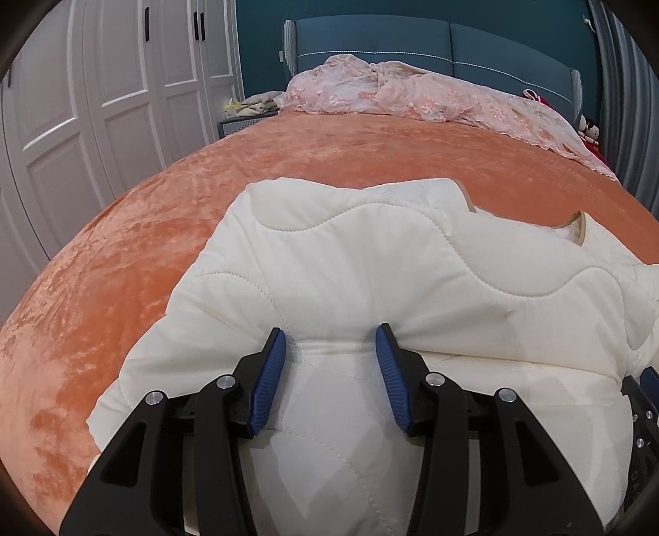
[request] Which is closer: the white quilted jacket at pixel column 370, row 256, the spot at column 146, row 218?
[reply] Looks like the white quilted jacket at pixel column 370, row 256.
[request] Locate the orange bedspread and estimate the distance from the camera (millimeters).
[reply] column 164, row 214, 260mm
